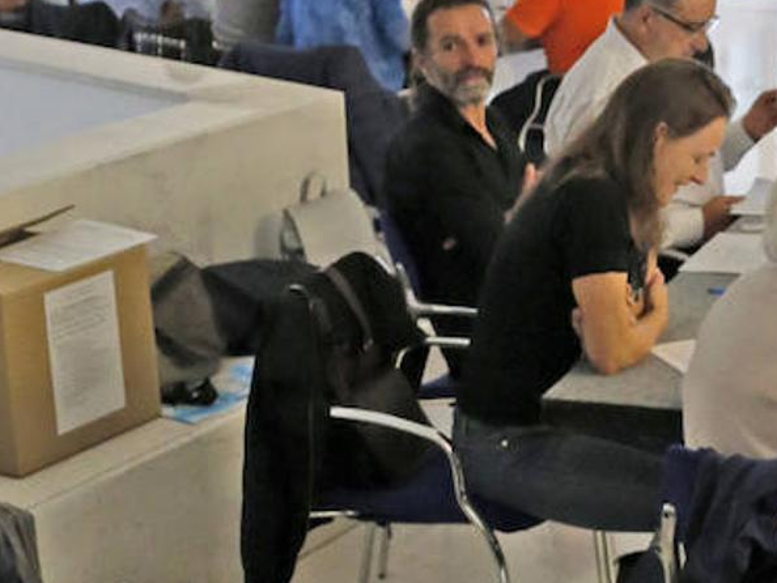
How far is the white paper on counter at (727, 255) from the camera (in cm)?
480.5
